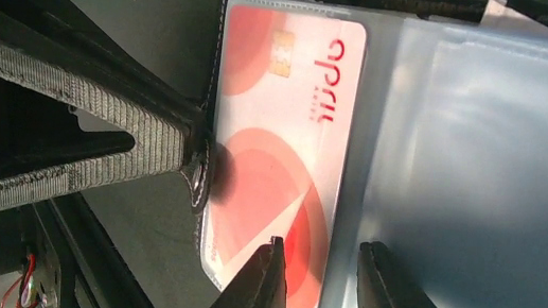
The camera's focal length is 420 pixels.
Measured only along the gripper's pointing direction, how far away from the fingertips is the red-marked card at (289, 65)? Roughly 29 millimeters.
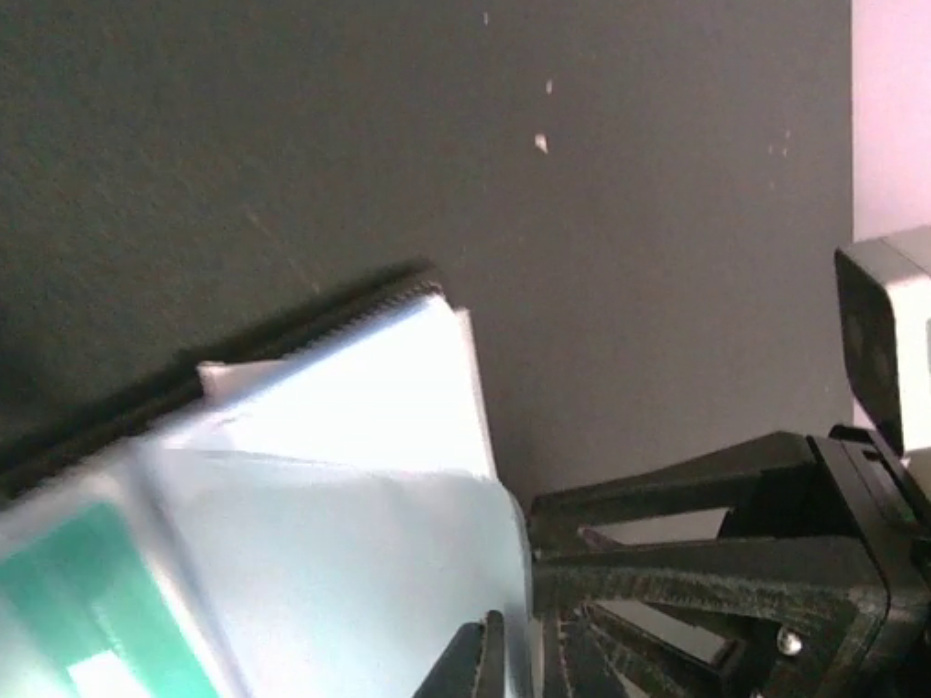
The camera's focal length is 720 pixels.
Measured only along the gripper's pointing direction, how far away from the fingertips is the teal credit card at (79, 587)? Roughly 8 millimeters.
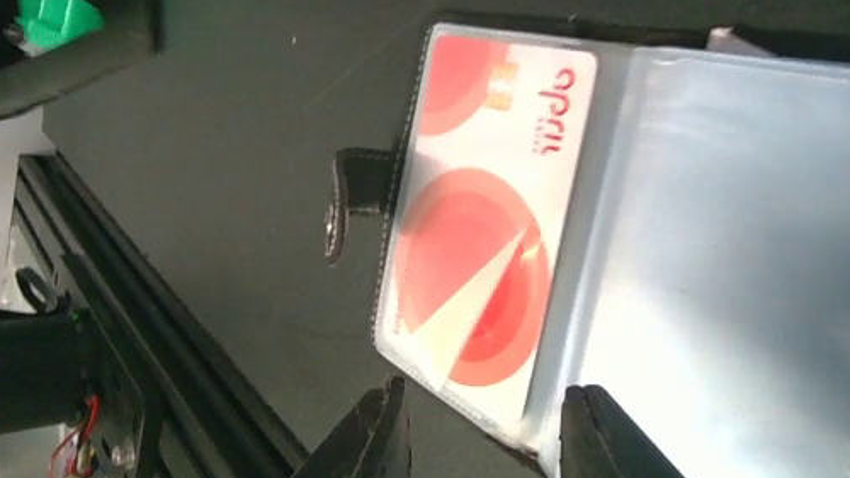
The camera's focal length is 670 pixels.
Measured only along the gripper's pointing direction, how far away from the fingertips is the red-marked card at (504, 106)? Roughly 81 millimeters.
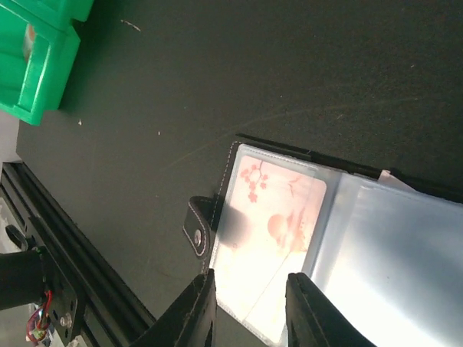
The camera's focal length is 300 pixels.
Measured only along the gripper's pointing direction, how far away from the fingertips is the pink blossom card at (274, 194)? Roughly 65 millimeters.
